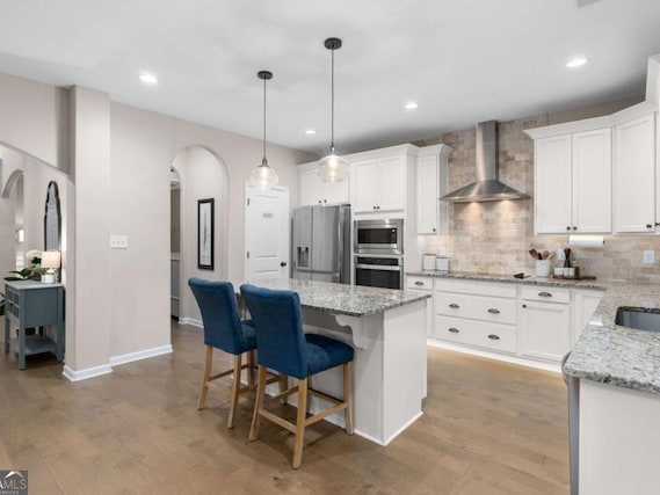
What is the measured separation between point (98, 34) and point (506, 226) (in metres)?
4.26

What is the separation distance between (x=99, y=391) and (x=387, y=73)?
11.7ft

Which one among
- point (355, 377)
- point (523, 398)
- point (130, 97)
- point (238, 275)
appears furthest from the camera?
point (238, 275)

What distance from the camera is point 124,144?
146 inches

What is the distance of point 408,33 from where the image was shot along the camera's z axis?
2469 millimetres

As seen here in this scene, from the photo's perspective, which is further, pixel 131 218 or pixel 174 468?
pixel 131 218

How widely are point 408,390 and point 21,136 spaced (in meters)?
3.75

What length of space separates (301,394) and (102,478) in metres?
1.12

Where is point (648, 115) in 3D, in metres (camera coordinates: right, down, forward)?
(2.64, -1.09, 3.07)

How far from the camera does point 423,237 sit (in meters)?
4.87

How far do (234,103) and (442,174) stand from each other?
2.63 m

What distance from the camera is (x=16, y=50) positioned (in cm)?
263

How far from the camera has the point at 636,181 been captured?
325 cm

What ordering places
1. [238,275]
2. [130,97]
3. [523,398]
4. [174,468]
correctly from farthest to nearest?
1. [238,275]
2. [130,97]
3. [523,398]
4. [174,468]

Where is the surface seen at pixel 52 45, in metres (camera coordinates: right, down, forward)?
(-1.97, -1.44, 2.58)

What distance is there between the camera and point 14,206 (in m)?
6.87

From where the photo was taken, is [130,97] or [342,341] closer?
[342,341]

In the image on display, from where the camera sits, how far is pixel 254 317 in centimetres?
219

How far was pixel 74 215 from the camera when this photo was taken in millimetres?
3279

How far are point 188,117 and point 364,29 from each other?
8.22 ft

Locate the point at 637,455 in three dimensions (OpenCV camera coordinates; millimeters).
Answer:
(703, 475, 849)

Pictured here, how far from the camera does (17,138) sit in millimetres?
3057

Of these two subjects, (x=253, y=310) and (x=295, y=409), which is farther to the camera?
(x=295, y=409)
